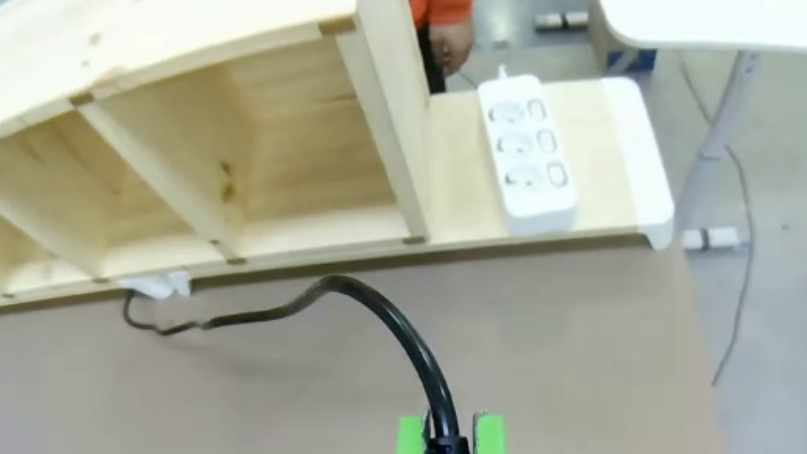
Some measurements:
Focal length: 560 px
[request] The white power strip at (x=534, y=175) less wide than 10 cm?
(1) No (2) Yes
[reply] 2
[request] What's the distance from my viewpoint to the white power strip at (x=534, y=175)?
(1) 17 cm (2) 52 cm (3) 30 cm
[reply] 2
